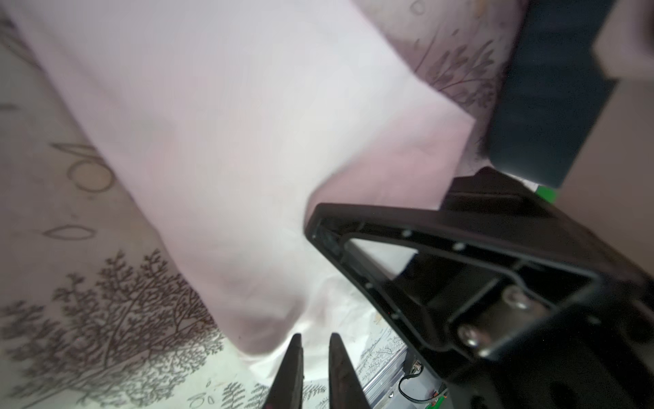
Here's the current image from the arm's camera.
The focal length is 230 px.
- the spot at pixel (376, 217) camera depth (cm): 6.9
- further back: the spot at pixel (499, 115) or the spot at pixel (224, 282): spot at pixel (499, 115)
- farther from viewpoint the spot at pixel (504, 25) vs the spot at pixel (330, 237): spot at pixel (504, 25)
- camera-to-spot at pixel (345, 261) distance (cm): 8.4
